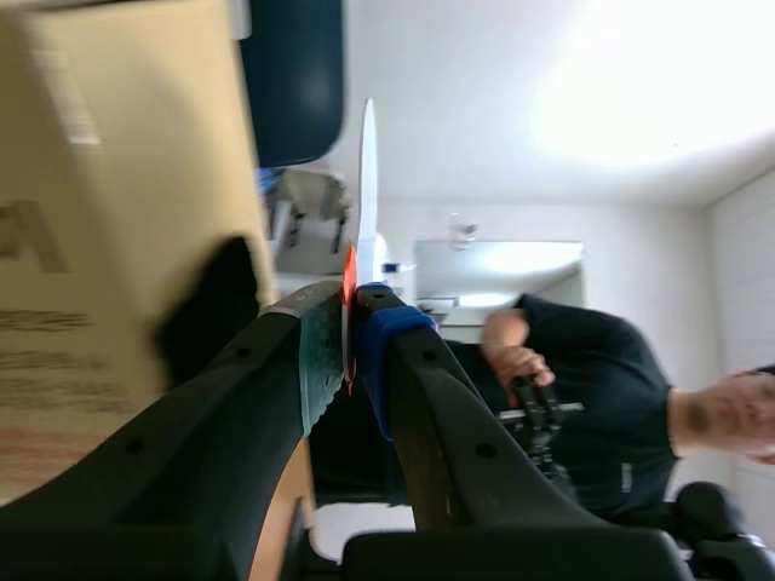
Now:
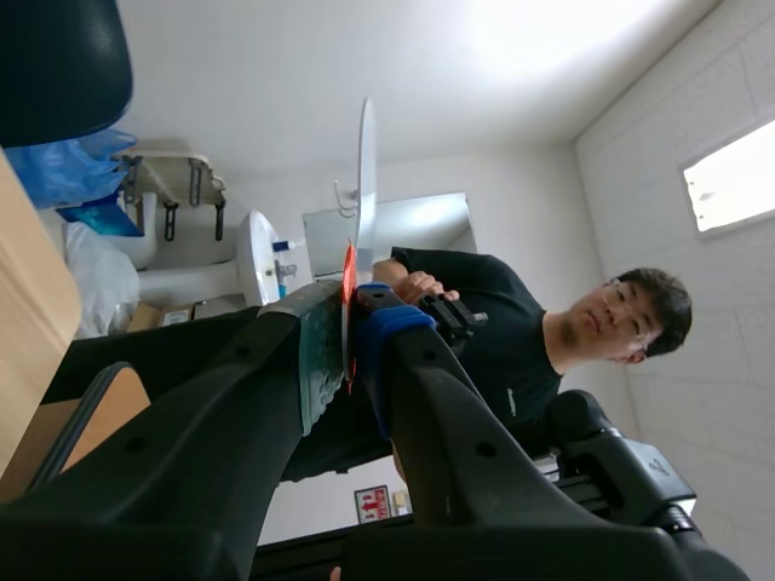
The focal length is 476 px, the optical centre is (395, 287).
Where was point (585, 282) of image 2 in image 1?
[702, 355]
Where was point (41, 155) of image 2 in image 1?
hidden
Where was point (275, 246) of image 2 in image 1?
[386, 267]
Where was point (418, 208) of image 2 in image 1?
[530, 252]
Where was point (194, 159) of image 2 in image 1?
[331, 177]
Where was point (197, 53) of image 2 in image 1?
[360, 85]
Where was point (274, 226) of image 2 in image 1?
[388, 248]
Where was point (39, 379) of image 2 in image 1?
hidden
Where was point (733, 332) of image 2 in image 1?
out of view
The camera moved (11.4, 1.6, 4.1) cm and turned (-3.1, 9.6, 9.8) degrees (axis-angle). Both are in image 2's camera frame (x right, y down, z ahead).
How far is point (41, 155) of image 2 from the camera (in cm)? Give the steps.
Same point in image 1: hidden, so can't triangulate
Depth by eye ≈ 136.5 cm
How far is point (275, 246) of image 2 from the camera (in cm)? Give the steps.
Same point in image 1: (386, 267)
Lens distortion: small
Without the rotation = (386, 267) rotated by (3.1, -9.6, -9.8) degrees = (300, 249)
Disparity in x = 300 - 275 = 25 px
Pixels from centre = 300 - 395 = -95 px
Depth = (focal length × move right - pixels from centre × move ahead) / disparity = (476 × 11.4 - (-95) × 4.1) / 25 = (5426.4 - (-389.5)) / 25 = 5815.9 / 25 = 232.6 cm
